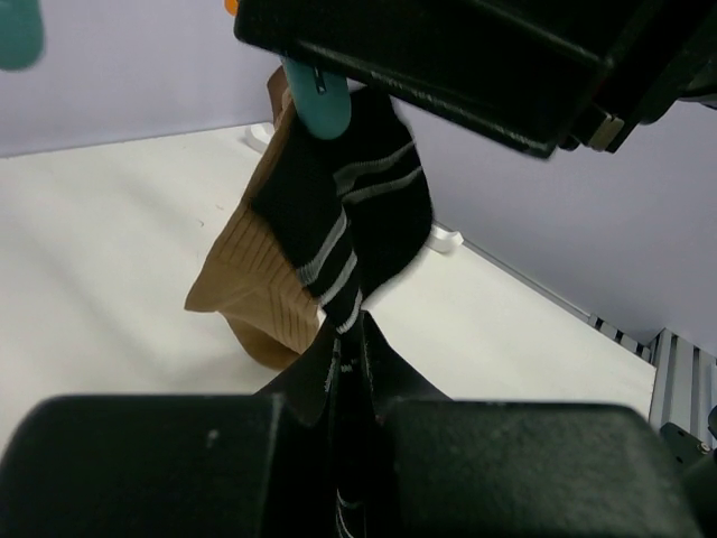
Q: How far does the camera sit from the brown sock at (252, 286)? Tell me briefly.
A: The brown sock at (252, 286) has a depth from the camera of 25.9 cm.
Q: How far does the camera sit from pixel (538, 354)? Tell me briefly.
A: Pixel (538, 354) has a depth from the camera of 49.3 cm.
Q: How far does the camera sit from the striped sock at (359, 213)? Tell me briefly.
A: The striped sock at (359, 213) has a depth from the camera of 13.6 cm.
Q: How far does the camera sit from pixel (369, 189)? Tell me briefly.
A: Pixel (369, 189) has a depth from the camera of 13.5 cm.
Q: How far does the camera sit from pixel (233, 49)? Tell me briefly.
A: Pixel (233, 49) has a depth from the camera of 67.7 cm.
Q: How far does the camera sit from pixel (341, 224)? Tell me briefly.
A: Pixel (341, 224) has a depth from the camera of 12.2 cm.
